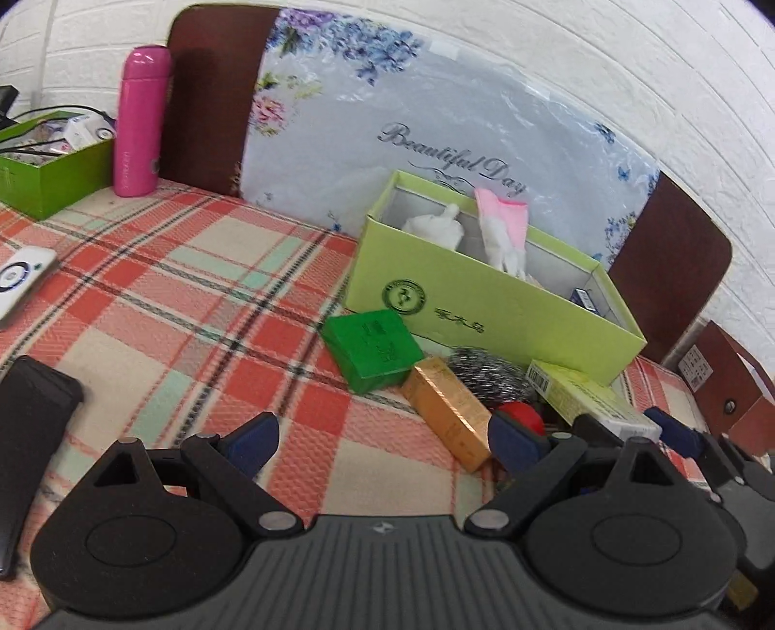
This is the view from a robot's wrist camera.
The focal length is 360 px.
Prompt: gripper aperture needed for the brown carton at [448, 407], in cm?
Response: I'd put it at 3.7 cm.

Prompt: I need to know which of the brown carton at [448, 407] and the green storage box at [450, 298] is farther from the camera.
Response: The green storage box lies farther out.

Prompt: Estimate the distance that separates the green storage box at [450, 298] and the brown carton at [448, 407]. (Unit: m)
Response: approx 0.094 m

